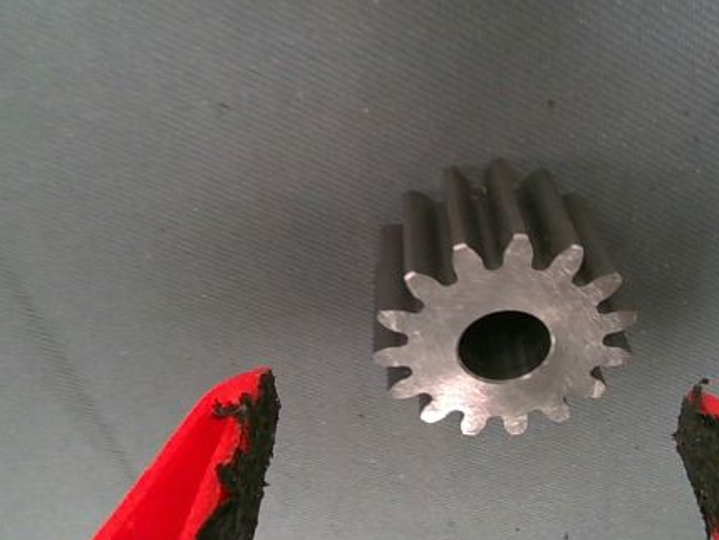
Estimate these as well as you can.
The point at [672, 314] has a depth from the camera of 5.3 in.
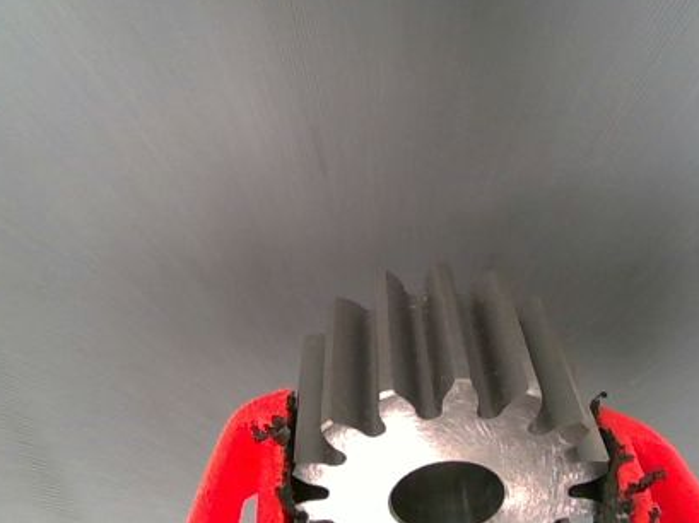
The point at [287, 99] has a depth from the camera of 4.4 in.
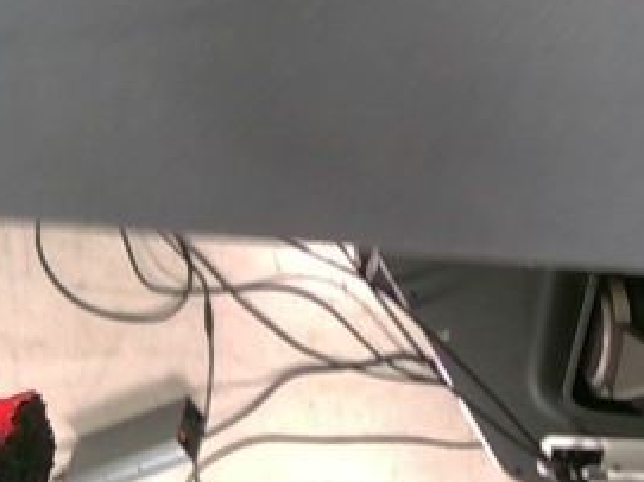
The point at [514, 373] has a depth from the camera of 40.2 in.
